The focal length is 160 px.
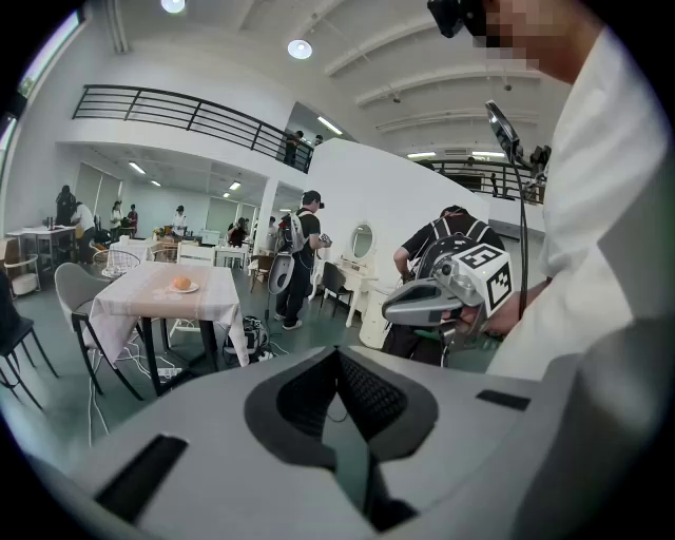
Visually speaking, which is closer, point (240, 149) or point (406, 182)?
point (406, 182)

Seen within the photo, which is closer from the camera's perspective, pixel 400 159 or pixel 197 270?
pixel 197 270

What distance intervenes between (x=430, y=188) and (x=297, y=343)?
2634 mm

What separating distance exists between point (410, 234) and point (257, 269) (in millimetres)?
2453

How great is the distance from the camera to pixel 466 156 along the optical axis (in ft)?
13.234

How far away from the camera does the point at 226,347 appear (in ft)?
3.992

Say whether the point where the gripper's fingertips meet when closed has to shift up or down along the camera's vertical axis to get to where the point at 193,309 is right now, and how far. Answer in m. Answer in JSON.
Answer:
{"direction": "down", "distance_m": 0.122}

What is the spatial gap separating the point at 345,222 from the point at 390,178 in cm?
109.7

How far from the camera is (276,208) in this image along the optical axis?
6448mm

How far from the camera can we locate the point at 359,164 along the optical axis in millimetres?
2735

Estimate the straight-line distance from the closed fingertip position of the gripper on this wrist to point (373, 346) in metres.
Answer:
1.844

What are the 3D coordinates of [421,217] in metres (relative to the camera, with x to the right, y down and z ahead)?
(1.175, -0.722, 2.015)

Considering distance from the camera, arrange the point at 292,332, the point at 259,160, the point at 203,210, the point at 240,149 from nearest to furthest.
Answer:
the point at 292,332, the point at 240,149, the point at 259,160, the point at 203,210

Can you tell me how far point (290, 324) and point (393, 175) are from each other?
105.79 inches

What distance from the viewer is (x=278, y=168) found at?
3.370m

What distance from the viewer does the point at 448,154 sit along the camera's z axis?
14.587 feet

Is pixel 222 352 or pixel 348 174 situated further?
pixel 348 174

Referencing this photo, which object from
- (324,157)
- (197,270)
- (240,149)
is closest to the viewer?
(197,270)

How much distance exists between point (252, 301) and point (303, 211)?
1607 millimetres

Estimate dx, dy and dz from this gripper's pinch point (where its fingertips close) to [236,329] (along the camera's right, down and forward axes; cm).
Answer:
(-50.6, 24.7, 57.7)

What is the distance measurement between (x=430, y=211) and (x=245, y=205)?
21.503 ft

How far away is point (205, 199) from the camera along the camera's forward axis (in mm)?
5247

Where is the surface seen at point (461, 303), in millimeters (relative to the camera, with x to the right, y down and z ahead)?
(166, 46, 179)

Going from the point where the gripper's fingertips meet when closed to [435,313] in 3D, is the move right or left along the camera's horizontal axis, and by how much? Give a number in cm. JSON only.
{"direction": "right", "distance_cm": 12.0}

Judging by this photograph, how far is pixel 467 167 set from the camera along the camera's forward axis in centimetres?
270.6

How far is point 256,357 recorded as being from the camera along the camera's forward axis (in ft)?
4.062

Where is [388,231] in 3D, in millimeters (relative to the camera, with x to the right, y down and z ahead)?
(786, -580, 2331)
